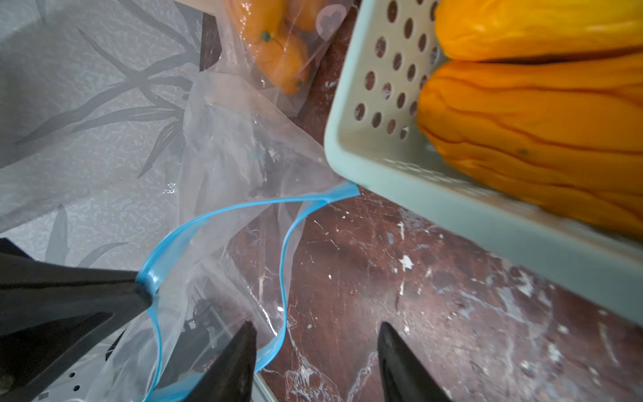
### Operator question: how far should I jog the arm left/right and up/down to center on the basket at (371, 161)?
A: 1.0 inches to the left, 2.3 inches up
B: 1.0 inches to the left, 2.3 inches down
C: 1.0 inches to the right, 2.3 inches up
D: 1.0 inches to the right, 2.3 inches down
C

### In the approach direction, what's the distance between the fingertips and the basket?
A: 10.9 inches
B: 5.4 inches
C: 1.4 inches
D: 2.7 inches
C

